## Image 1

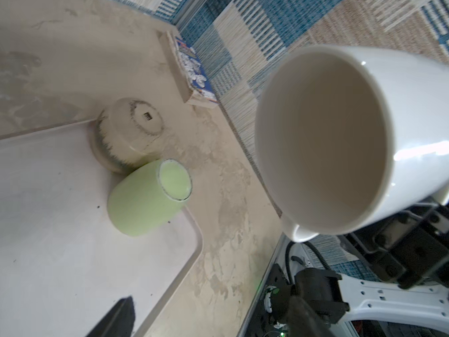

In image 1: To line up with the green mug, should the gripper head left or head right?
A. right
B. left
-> B. left
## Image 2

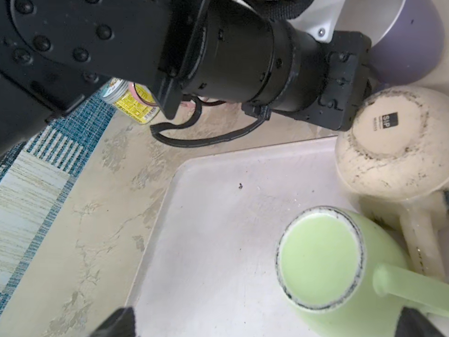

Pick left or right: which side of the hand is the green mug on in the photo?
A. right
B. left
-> A. right
